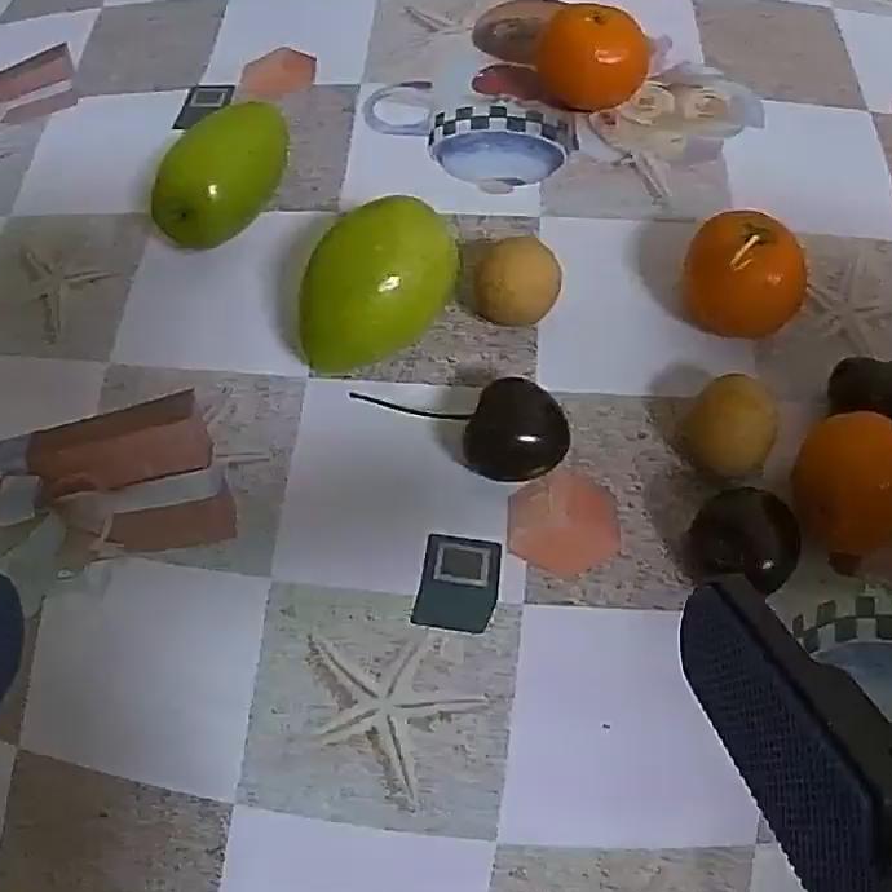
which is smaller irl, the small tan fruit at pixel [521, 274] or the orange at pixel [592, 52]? small tan fruit
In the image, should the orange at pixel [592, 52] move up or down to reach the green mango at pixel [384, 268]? down
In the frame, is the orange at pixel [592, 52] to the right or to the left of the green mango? right
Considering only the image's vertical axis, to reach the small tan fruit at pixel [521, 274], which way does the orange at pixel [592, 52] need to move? down
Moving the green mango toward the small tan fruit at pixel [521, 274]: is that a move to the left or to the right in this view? right
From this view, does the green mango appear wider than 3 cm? Yes.
